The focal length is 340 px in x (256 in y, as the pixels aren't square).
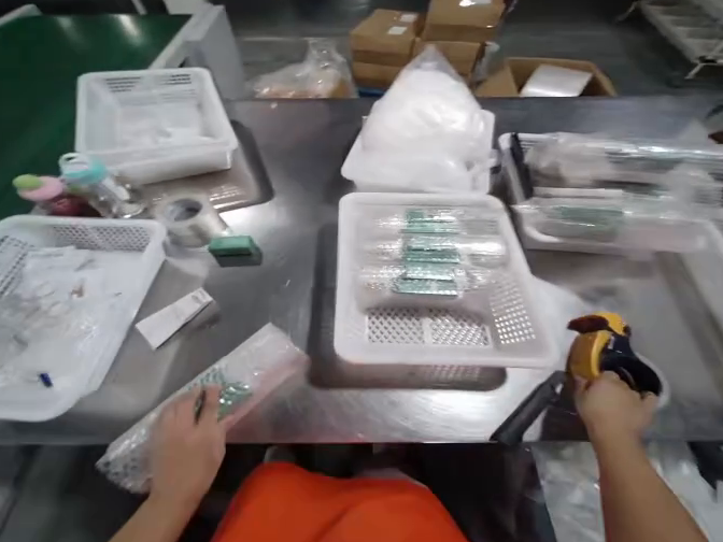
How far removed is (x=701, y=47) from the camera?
6.901 ft

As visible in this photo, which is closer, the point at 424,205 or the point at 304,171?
the point at 424,205

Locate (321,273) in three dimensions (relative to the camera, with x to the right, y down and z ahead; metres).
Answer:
(-0.084, 0.004, 0.706)

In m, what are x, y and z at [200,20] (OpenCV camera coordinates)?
(-0.672, -1.381, 1.194)

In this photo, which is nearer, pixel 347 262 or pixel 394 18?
pixel 347 262

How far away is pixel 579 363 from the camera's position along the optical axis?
2.009 feet

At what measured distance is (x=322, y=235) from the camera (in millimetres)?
735

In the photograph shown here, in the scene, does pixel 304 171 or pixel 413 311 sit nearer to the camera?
pixel 413 311

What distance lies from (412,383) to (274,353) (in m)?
0.237

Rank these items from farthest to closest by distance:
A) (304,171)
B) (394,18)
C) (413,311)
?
1. (394,18)
2. (304,171)
3. (413,311)

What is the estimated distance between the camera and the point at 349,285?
0.558m

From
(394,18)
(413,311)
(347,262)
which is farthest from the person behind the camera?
(394,18)

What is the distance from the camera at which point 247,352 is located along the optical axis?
0.501 metres

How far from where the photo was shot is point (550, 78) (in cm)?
150.5

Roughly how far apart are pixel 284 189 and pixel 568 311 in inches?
27.64

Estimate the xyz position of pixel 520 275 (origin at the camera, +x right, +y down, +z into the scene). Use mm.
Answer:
(262, 6, 589)

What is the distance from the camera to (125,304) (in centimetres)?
58.0

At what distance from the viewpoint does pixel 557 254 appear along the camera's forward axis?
0.785 metres

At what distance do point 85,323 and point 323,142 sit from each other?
2.846 ft

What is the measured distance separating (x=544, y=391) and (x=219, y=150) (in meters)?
0.901

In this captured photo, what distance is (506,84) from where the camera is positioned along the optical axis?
1583 mm

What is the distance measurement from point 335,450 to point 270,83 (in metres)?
1.988

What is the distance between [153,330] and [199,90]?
2.821 feet
